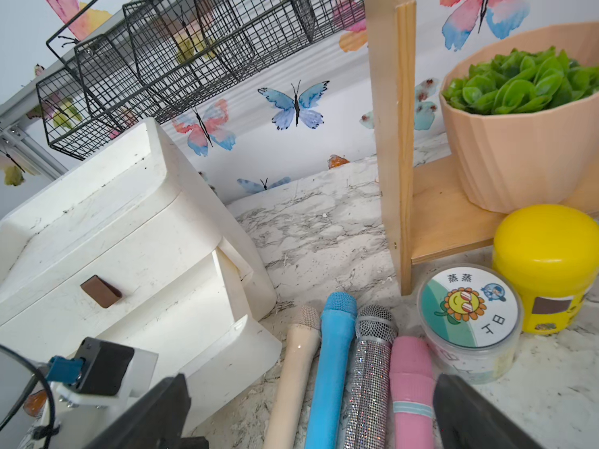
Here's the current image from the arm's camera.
With the gripper as reference, the yellow jar at x=549, y=238 sits to the right.
In the pointing direction, the distance still to close between the jaws and the blue microphone at x=339, y=313 is 207 millimetres.
